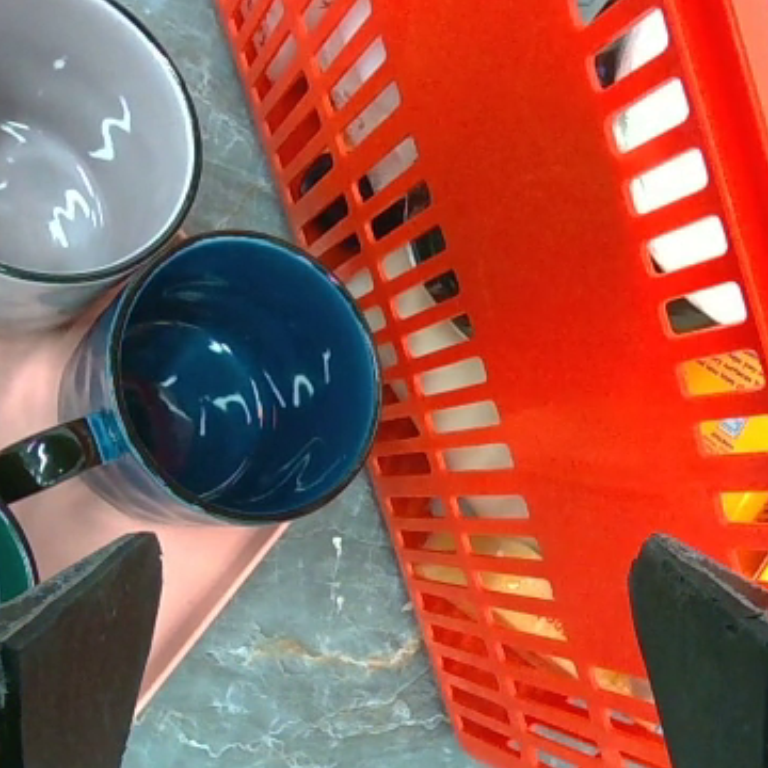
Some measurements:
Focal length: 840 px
Input: If the arm must stay on the far side of the grey mug at <26, 126> from the navy mug at <220, 393>, which side of the grey mug at <26, 126> should it be on, right or left?
Output: left
Input: Sideways bump of the grey mug at <26, 126> with the gripper: trailing edge is right or left, camera view?
Output: right
Input: If the robot must leave behind whichever item appears nearer the top of the photo, which of the navy mug at <220, 393> or the grey mug at <26, 126> does it take?
Output: the navy mug
Input: If a loop walks image rows from top to bottom, which of the navy mug at <220, 393> or the grey mug at <26, 126> does it hit last?
Output: the navy mug
Input: Seen from the wrist camera, if a straight sideways move brings the gripper against the navy mug at <220, 393>, which side of the navy mug at <220, 393>, right or left, gets touched?
Output: right
